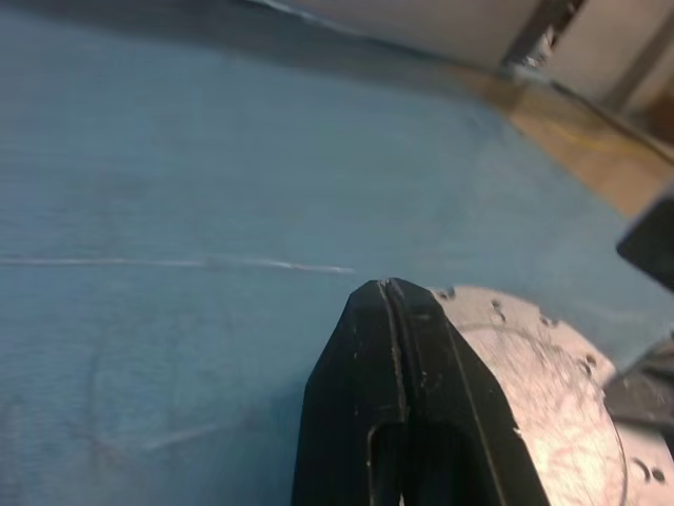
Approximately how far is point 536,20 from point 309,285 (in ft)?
2.701

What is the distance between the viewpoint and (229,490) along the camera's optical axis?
4.65 inches

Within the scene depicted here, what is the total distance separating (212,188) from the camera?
22.4 centimetres

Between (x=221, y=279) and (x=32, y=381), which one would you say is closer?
(x=32, y=381)

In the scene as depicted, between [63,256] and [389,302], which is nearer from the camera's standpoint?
[389,302]

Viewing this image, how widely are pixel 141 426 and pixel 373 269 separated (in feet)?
0.429

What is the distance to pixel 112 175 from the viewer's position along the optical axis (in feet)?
0.669

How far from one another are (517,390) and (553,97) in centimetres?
80.8

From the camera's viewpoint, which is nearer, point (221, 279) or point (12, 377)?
point (12, 377)

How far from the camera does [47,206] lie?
6.88 inches

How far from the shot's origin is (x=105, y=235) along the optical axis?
0.571 feet

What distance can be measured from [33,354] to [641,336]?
320 millimetres

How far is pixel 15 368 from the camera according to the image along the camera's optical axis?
0.123 meters

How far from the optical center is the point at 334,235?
0.751 ft

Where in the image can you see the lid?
[532, 395]

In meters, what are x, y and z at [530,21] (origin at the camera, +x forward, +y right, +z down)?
(0.762, 0.355, -0.434)

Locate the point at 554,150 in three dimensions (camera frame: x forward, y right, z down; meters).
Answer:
(0.505, 0.264, -0.129)

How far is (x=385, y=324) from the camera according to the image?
76 millimetres
